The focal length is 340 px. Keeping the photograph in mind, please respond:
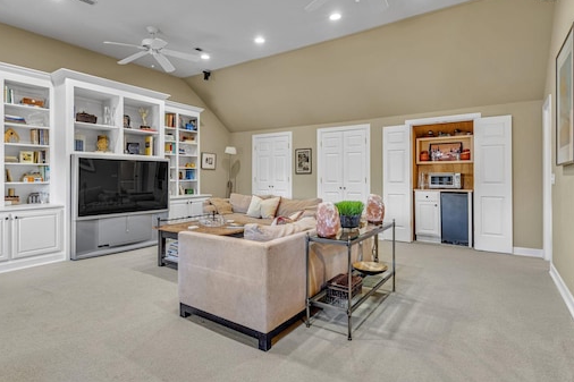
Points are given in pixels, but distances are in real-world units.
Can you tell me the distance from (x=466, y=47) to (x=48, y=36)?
625 cm

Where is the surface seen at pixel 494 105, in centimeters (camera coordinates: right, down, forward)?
(335, -139, 579)

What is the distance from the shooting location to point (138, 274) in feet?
13.3

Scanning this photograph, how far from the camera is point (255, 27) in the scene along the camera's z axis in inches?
191

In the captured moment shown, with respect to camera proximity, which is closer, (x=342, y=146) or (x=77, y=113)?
(x=77, y=113)

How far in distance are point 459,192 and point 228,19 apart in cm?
467

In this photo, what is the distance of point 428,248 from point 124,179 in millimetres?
5155

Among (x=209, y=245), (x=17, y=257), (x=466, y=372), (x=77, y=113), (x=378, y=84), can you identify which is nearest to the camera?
(x=466, y=372)

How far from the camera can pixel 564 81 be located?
10.6 feet

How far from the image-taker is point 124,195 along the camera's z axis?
532 centimetres

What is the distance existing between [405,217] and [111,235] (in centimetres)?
514

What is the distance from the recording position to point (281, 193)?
7.94 meters

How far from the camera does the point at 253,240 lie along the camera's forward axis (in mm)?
2543

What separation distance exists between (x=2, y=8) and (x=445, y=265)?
22.0 feet

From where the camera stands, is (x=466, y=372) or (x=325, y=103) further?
(x=325, y=103)

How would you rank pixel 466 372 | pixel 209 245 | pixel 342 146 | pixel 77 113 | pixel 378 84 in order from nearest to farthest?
pixel 466 372 → pixel 209 245 → pixel 77 113 → pixel 378 84 → pixel 342 146

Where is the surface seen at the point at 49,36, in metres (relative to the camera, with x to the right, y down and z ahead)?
(-3.67, -2.38, 4.92)

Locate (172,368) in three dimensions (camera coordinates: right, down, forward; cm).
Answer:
(-73, 114, 209)

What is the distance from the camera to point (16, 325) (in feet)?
8.52

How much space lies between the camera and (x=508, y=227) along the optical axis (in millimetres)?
5663

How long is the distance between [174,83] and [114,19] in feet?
8.85

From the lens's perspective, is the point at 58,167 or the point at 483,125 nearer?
the point at 58,167

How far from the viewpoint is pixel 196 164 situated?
7.42 meters
